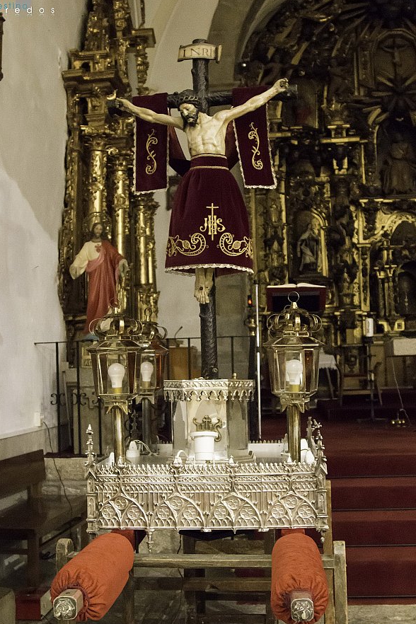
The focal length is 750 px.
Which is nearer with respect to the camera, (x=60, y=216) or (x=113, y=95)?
(x=113, y=95)

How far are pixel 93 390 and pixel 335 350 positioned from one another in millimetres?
6580

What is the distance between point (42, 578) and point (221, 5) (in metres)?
8.61

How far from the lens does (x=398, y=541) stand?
18.2ft

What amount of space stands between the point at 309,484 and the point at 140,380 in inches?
53.0

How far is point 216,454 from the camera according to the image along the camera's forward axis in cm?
441

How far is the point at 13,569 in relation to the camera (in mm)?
6122

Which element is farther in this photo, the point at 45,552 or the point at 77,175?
the point at 77,175

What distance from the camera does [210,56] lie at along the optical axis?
481 centimetres

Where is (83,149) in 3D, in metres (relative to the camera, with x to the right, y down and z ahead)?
(-1.45, -1.89, 8.79)

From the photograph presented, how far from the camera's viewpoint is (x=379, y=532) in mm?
5560

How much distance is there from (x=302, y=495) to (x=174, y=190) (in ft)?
24.0

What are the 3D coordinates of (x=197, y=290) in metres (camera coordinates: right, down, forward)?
(-0.07, -0.14, 4.79)

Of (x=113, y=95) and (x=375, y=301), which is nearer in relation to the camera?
(x=113, y=95)

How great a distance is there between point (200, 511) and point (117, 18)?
23.4 feet

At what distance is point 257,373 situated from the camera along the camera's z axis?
720 cm

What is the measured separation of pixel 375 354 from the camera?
43.2 ft

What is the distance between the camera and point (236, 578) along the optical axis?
453 centimetres

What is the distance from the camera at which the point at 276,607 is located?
3.06 meters

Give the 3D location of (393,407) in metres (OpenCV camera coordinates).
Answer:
(2.63, 1.35, 10.64)

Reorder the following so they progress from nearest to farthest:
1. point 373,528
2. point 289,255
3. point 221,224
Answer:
point 221,224 → point 373,528 → point 289,255

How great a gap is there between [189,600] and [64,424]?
12.2 ft

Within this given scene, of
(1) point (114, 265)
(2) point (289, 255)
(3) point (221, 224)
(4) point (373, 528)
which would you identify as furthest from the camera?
(2) point (289, 255)
